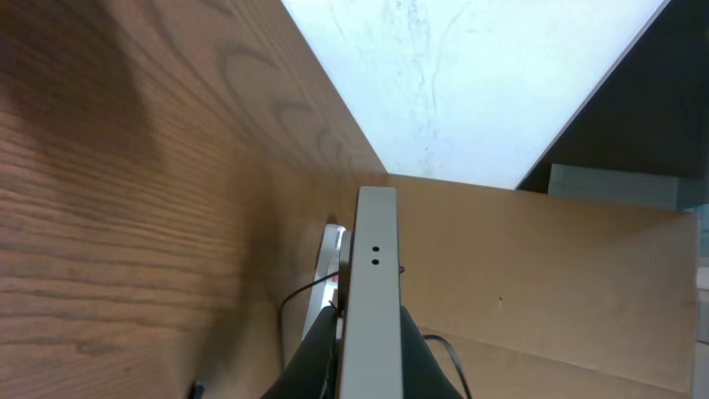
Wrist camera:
- point column 521, row 84 depth (from camera): 47.5 cm.
- farther item, point column 177, row 37 vs point column 551, row 160: Point column 551, row 160.
- depth to point column 506, row 229: 95.7 cm.
- viewer distance to point column 562, row 239: 91.2 cm.
- depth at point column 293, row 203: 50.2 cm.
